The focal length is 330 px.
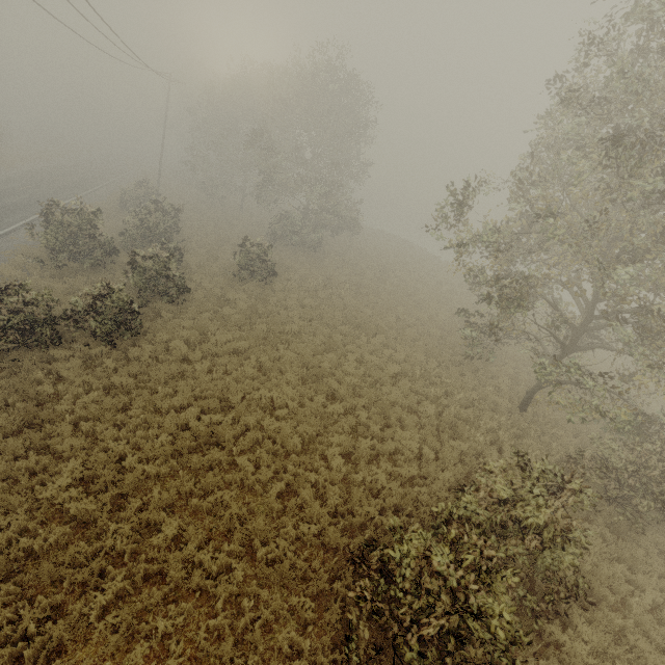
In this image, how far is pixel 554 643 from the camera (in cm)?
712

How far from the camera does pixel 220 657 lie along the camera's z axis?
5.85 m

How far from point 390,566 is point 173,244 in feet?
60.8

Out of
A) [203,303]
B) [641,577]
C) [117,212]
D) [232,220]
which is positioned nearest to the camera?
[641,577]

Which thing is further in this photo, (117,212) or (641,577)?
(117,212)

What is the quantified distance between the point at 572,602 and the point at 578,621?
383 mm

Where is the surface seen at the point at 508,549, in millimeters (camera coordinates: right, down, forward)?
(3997, 4917, 7547)

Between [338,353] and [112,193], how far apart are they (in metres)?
32.8

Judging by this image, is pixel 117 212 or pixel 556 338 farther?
pixel 117 212

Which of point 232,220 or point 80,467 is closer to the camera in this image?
point 80,467

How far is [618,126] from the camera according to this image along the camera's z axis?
27.7 ft

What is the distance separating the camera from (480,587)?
197 inches

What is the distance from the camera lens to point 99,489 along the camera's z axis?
311 inches

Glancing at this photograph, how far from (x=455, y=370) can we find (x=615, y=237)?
7589mm

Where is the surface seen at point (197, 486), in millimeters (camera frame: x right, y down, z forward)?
(-3313, 3800, 8188)

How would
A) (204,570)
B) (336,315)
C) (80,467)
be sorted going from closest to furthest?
(204,570) < (80,467) < (336,315)

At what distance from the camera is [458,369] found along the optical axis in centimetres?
1600

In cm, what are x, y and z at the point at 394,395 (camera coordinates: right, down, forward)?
(245, 249, 1316)

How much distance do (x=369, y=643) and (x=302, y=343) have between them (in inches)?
446

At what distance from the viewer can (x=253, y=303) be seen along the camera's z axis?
17.2 m

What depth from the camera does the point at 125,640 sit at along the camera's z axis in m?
5.79

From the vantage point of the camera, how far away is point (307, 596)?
693cm

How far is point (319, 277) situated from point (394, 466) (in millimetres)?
15614
